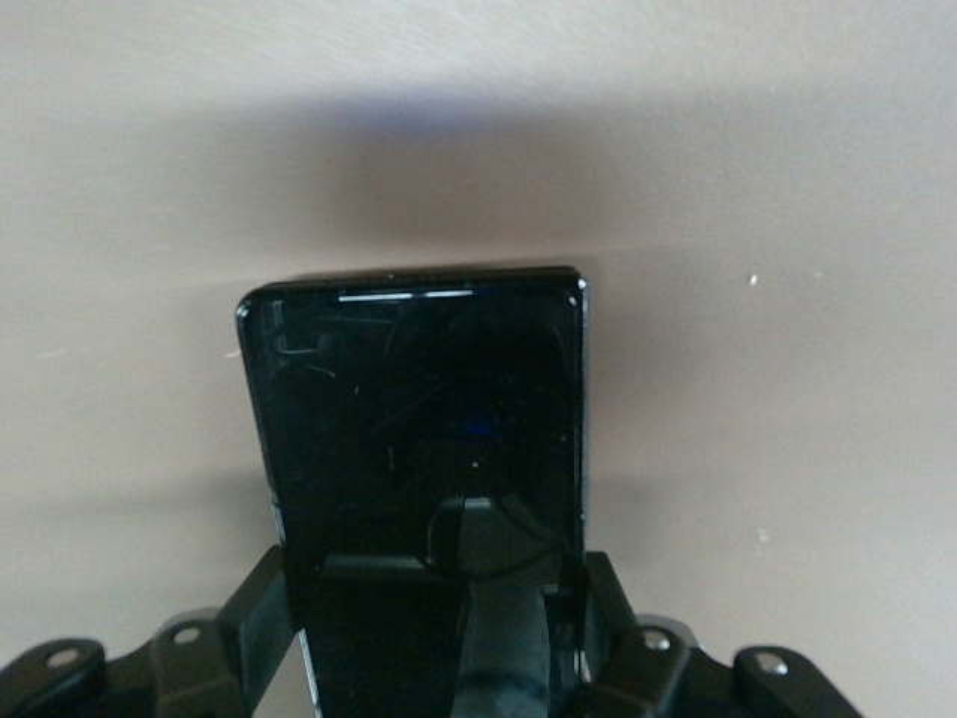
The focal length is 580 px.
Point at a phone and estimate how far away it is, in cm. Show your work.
Pixel: (420, 395)
Edges: (272, 492), (583, 492)
Size in pixels = 583 − 272 = 311 px
Actual size ≈ 6.8 cm
Depth = focal length × actual size ÷ size in pixels = 580 × 6.8 ÷ 311 = 12.7 cm
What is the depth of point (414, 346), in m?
0.116
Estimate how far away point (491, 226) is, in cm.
13.5
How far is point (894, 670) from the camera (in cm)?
19.9
